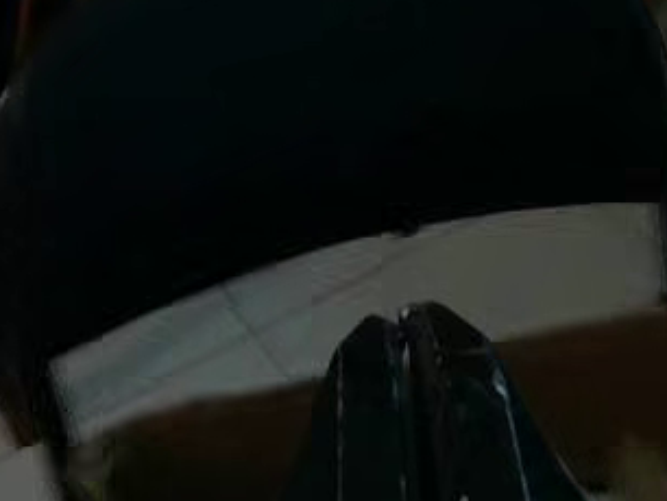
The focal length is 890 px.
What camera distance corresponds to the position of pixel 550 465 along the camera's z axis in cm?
8.0

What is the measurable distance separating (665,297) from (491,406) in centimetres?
53.9

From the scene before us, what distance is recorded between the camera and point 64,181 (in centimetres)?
45.4

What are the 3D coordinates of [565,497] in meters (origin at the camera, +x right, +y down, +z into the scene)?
(0.020, 0.021, 0.077)

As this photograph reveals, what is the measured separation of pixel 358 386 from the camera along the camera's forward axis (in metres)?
0.090

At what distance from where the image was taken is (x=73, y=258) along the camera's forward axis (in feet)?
1.535

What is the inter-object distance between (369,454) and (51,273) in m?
0.414

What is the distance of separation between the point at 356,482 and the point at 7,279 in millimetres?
420

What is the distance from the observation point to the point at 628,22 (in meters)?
0.525

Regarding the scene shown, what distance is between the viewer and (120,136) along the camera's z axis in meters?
0.458

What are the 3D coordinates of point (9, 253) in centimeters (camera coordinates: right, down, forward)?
(-16.6, 0.1, 45.5)

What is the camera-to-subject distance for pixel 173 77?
46.0cm

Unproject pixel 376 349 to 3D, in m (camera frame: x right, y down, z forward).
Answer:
(0.005, 0.011, 0.097)

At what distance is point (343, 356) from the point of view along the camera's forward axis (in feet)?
0.317

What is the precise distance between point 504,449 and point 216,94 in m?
0.411

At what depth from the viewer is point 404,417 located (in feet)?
0.286
